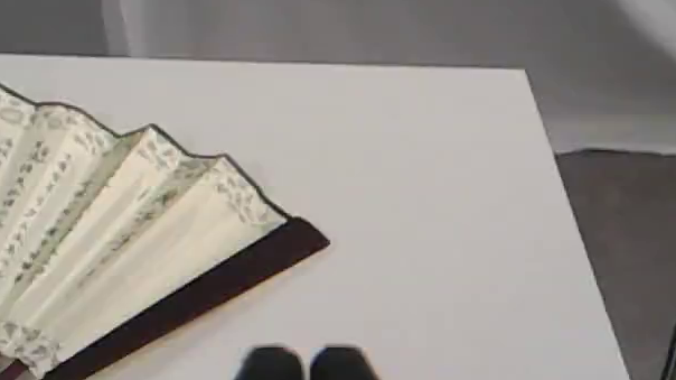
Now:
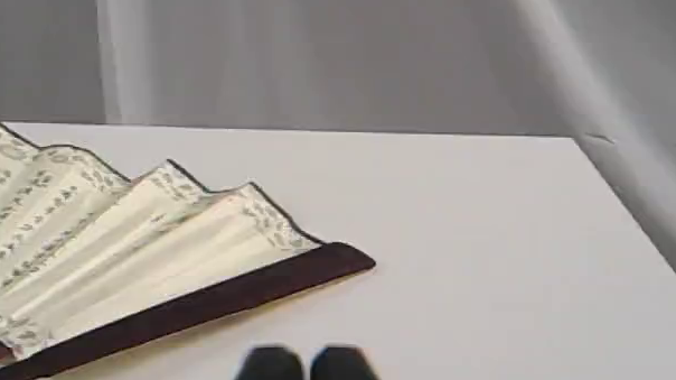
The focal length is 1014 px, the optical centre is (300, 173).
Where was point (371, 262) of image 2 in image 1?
[326, 242]
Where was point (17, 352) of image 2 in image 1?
[33, 369]
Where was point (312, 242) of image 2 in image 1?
[278, 215]
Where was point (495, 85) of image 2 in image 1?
out of view
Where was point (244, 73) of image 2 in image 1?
out of view
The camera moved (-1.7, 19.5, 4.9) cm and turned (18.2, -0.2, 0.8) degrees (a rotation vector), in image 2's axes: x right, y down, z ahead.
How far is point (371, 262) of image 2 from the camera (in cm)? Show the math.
Match in image 1: (326, 242)
Lens distortion: small
Corrected for the turn = (326, 242) rotated by (-18.2, 0.2, -0.8) degrees = (335, 584)
Disparity in y = 584 - 262 = 322 px
Pixels from centre = 584 - 173 = 411 px
Depth = (focal length · move down - pixels from centre · move ahead) / disparity = (1014 · 19.5 - 411 · 4.9) / 322 = (19773 - 2013.9) / 322 = 17759.1 / 322 = 55.2 cm
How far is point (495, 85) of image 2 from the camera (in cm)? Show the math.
Match in image 1: out of view, so can't triangulate
Depth by eye ≈ 144.5 cm
